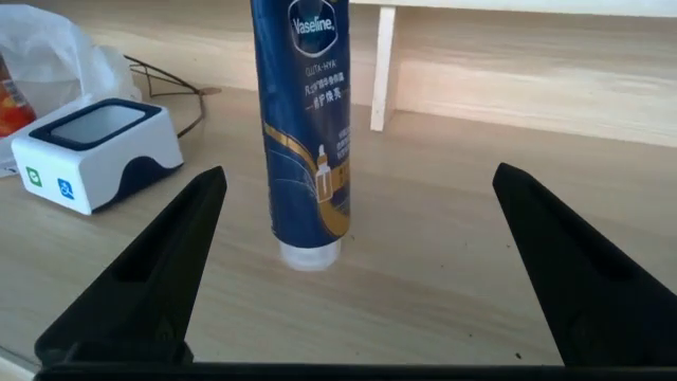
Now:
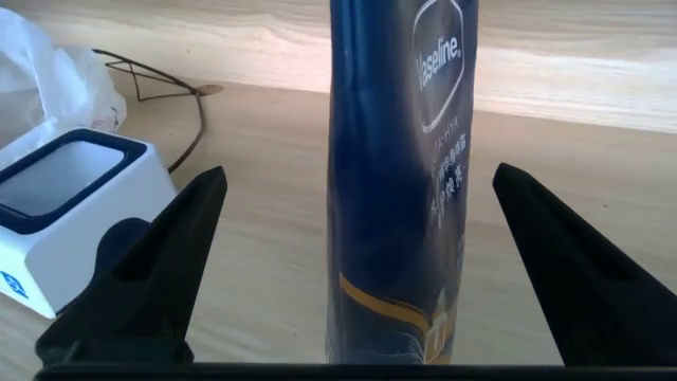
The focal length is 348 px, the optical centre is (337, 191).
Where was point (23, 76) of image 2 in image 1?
[63, 69]
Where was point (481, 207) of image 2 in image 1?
[405, 170]
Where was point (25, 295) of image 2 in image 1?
[72, 197]
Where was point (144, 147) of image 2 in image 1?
[159, 109]
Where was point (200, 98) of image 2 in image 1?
[202, 97]
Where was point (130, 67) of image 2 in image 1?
[145, 69]
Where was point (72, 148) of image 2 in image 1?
[106, 109]
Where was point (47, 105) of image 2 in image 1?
[84, 86]
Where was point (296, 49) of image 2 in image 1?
hidden
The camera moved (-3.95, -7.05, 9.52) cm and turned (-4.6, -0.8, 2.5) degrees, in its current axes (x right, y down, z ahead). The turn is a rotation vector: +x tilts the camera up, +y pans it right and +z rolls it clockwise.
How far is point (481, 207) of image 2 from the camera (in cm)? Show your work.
In image 1: (405, 170)
Lens distortion: small
With the camera's turn undone = (405, 170) rotated by (4.6, 0.8, -2.5) degrees = (409, 139)
Disparity in x = 409 - 481 = -72 px
Pixels from centre = 409 - 337 = 72 px
Depth = (focal length · move right - pixels from centre · move ahead) / disparity = (348 · (-3.95) - 72 · 9.52) / (-72) = (-1374.6 - 685.44) / (-72) = -2060.04 / (-72) = 28.6 cm
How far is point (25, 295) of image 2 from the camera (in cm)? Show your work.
In image 1: (72, 197)
Lens distortion: small
With the camera's turn undone = (72, 197) rotated by (4.6, 0.8, -2.5) degrees = (79, 180)
Disparity in y = 180 - 295 = -115 px
Pixels from centre = 180 - 191 = -11 px
Depth = (focal length · move down - pixels from centre · move ahead) / disparity = (348 · (-7.05) - (-11) · 9.52) / (-115) = (-2453.4 - (-104.72)) / (-115) = -2348.68 / (-115) = 20.4 cm
